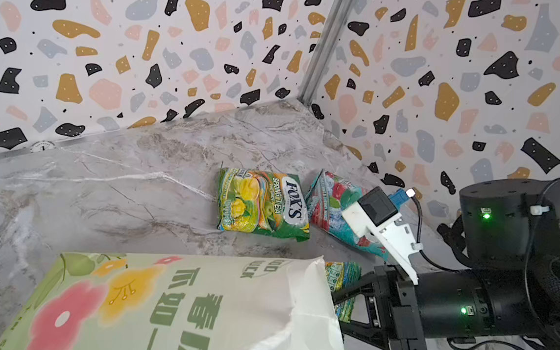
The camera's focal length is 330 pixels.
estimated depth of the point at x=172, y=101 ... 64.2 cm
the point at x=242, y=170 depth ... 56.4 cm
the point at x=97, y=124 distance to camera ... 56.0 cm
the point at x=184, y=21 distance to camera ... 55.6 cm
